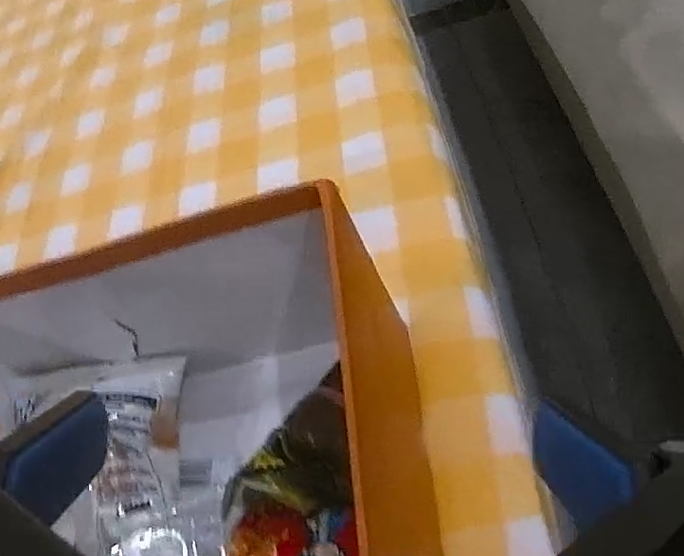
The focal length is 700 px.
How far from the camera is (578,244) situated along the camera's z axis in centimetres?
82.5

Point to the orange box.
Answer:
[377, 355]

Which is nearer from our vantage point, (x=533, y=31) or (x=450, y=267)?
(x=450, y=267)

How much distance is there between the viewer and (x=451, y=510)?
0.975 feet

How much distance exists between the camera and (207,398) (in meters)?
0.365

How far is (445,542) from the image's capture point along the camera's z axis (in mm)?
290

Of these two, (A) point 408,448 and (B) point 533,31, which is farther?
(B) point 533,31

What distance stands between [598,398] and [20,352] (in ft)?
1.917

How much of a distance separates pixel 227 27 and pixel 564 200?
0.497 meters

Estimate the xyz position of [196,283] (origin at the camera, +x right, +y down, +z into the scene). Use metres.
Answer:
(-0.064, 0.003, 0.311)

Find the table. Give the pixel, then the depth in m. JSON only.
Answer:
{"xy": [164, 51], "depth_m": 0.574}

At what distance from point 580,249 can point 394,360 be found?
23.37 inches

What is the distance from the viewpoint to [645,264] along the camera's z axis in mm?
573

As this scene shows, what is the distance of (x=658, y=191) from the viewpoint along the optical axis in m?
0.489

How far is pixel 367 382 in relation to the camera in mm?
236

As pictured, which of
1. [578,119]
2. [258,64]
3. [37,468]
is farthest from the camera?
[578,119]

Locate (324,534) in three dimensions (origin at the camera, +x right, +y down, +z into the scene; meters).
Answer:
(-0.007, 0.107, 0.284)

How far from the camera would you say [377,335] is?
0.890 ft

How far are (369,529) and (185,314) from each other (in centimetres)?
17.0
